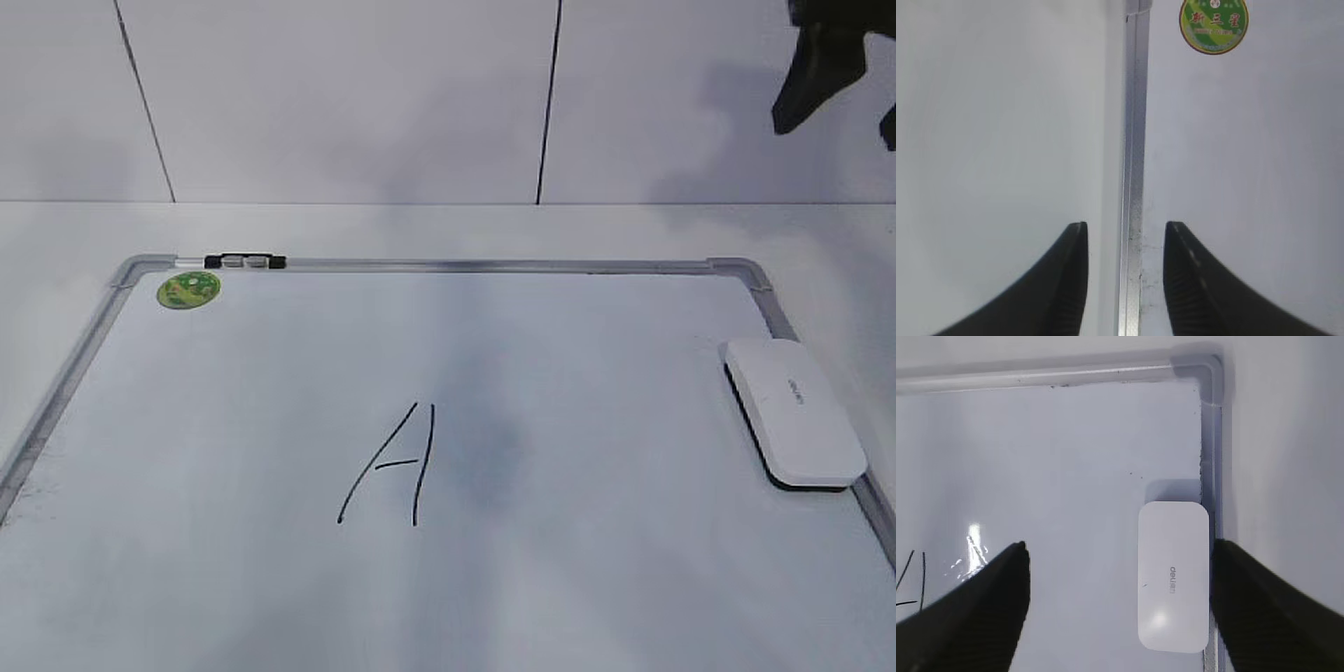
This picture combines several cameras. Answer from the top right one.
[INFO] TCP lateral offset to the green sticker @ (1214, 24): 7.0 centimetres to the right
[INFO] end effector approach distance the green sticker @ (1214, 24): 19.5 centimetres
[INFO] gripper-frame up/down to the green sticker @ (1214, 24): 7.5 centimetres up
